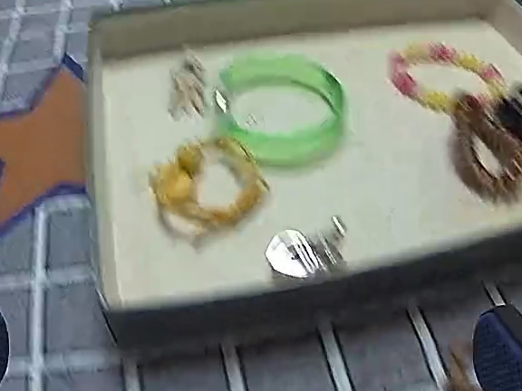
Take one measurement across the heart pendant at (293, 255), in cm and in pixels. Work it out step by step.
Real span ≈ 3.5 cm
Opposite edges: (267, 262), (343, 243)
Apparent span = sqrt((343 - 267)^2 + (262 - 243)^2) = 78 px
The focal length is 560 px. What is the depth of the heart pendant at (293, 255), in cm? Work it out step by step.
Distance from the camera = focal length * real span / apparent span = 560 * 3.5 / 78 = 25.1 cm
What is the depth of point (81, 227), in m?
0.252
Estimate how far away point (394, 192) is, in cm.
26.0
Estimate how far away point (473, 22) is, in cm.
37.9
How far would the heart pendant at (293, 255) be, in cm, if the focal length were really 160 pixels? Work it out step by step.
Distance from the camera = focal length * real span / apparent span = 160 * 3.5 / 78 = 7.2 cm
